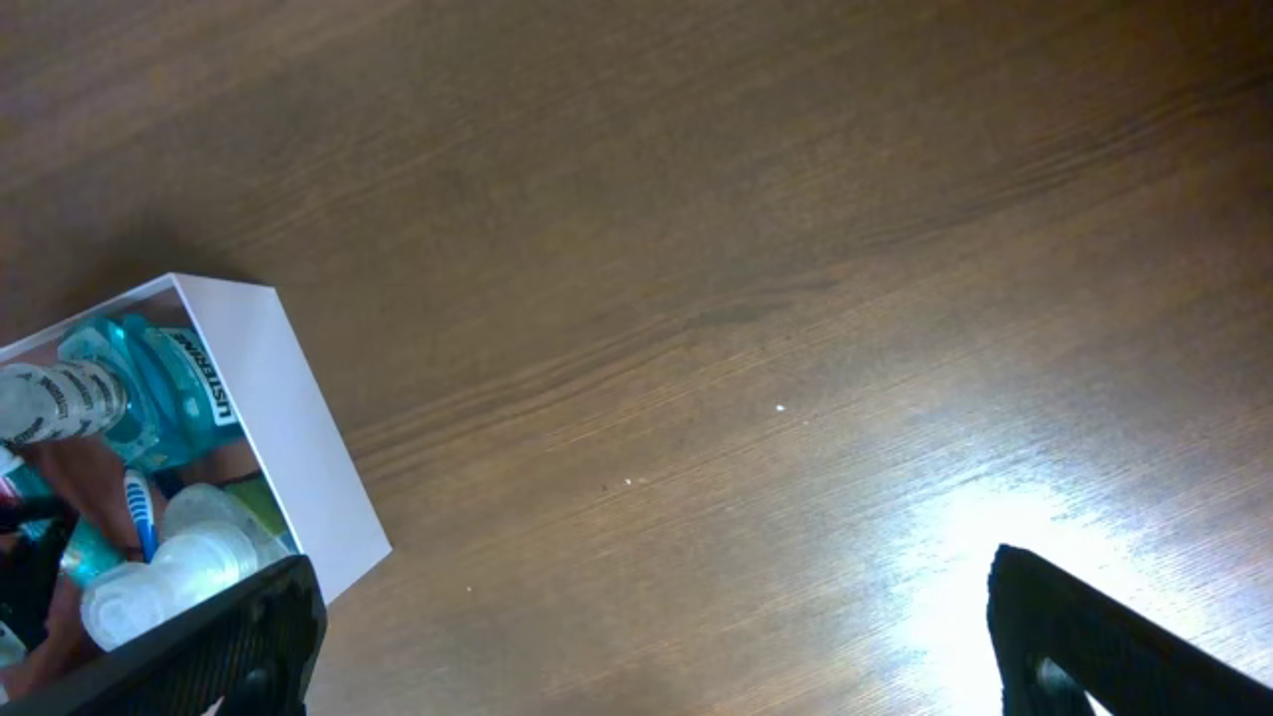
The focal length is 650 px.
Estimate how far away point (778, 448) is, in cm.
41.8
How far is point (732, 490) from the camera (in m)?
0.42
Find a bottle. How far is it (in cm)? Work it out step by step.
Location: (134, 388)
Edge pixels: (110, 446), (139, 316)
Size in pixels = sqrt((139 - 110)^2 + (446 - 316)^2) = 133 px
Physical size: about 6.3 cm
Distance = focal length * physical size / size in pixels = 650 * 6.3 / 133 = 30.8 cm
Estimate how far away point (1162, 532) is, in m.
0.41
